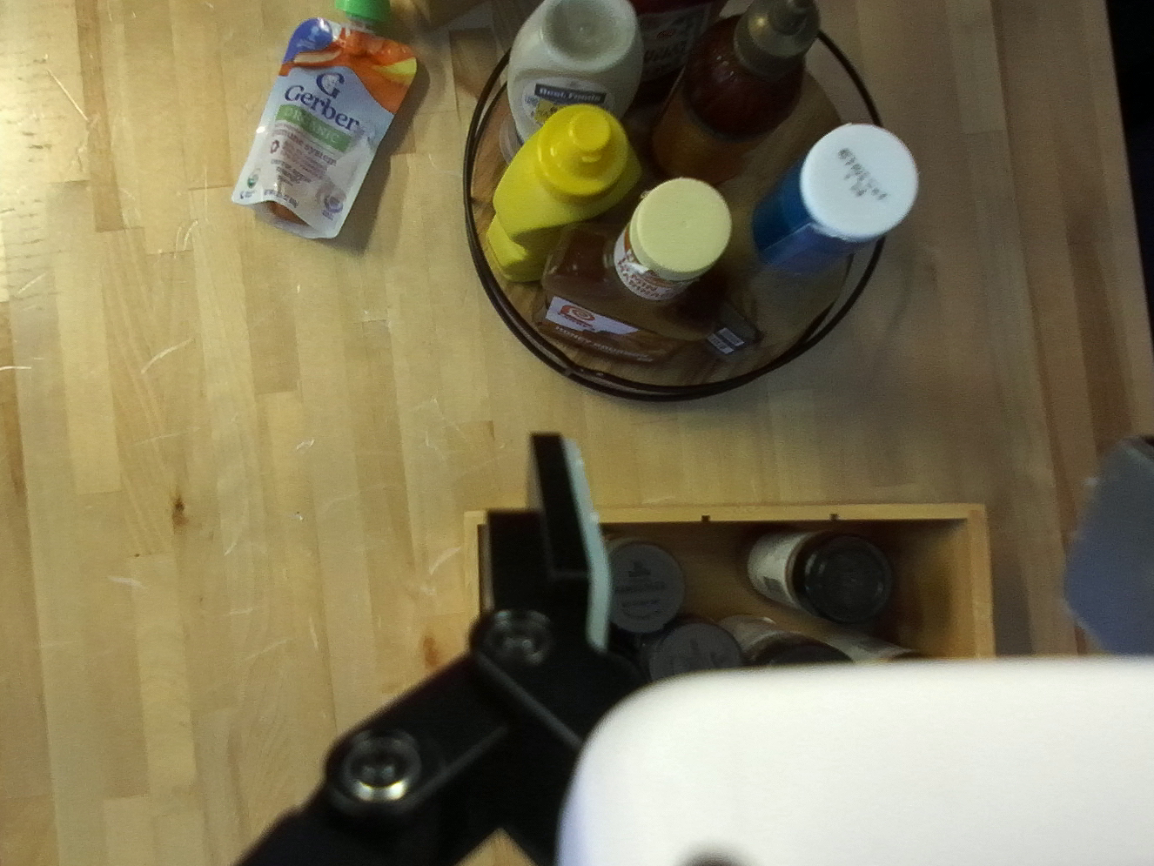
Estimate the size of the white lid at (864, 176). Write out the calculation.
Real span ≈ 4.2 cm
Edges: (813, 220), (903, 143)
Span in pixels = √((903 - 813)² + (220 - 143)²) = 118 px
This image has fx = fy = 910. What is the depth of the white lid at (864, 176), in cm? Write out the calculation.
Depth = focal length · real span / span in pixels = 910 · 4.2 / 118 = 32.4 cm
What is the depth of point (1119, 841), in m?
0.069
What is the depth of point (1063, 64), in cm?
56.6
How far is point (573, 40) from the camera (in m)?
0.398
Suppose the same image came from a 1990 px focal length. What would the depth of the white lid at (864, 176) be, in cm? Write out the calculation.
Depth = focal length · real span / span in pixels = 1990 · 4.2 / 118 = 70.8 cm
